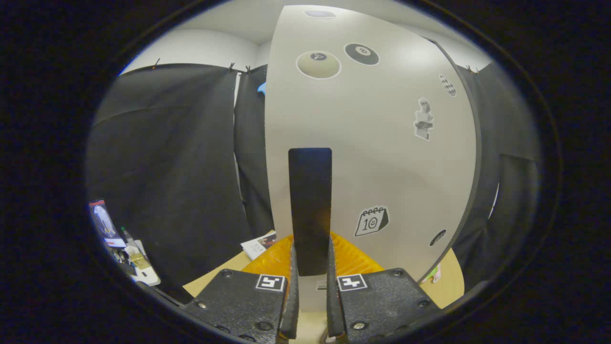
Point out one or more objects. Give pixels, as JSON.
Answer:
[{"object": "black door handle", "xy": [310, 206]}, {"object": "cabinet door", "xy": [382, 143]}]

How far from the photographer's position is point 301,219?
0.353 feet

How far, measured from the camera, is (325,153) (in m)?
0.102

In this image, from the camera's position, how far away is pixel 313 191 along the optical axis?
0.345 feet
